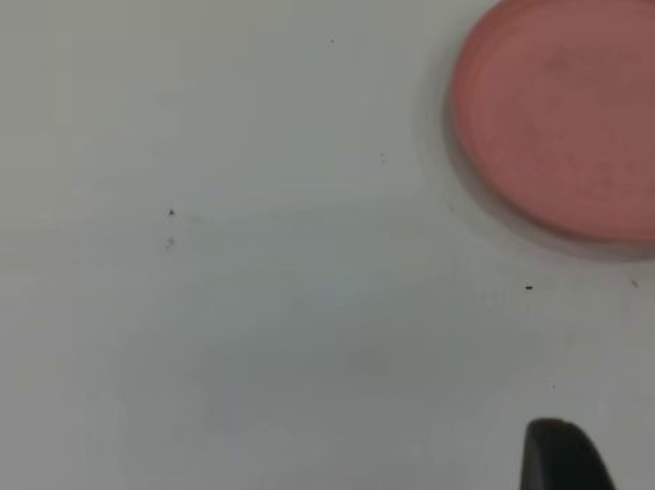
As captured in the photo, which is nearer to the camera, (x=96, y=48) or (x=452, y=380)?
(x=452, y=380)

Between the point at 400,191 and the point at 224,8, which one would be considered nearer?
the point at 400,191

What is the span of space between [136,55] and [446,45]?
0.20m

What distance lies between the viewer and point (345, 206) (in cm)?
49.3

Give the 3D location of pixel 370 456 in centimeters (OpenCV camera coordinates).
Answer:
(2.1, 10.7, 41.9)

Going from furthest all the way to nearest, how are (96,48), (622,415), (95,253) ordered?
(96,48), (95,253), (622,415)

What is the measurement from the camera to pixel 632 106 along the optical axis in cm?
51.5

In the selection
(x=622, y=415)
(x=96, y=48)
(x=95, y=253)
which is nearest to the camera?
(x=622, y=415)

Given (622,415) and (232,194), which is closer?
(622,415)

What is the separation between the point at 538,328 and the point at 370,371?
9.4 centimetres

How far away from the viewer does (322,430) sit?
42.7 cm

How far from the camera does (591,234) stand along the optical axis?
0.46m

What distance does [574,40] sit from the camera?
545mm

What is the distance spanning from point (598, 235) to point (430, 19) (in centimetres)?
19.0

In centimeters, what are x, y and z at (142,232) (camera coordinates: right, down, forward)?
(-10.7, -0.7, 49.1)

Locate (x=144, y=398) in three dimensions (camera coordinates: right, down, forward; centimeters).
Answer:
(-9.6, 8.1, 44.0)

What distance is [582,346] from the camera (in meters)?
0.44

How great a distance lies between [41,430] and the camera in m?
0.43

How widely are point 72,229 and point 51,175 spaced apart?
42mm

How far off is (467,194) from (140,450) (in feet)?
0.76

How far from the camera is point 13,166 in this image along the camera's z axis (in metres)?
0.52

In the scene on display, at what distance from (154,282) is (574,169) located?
0.25 meters

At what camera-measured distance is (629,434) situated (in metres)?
0.42
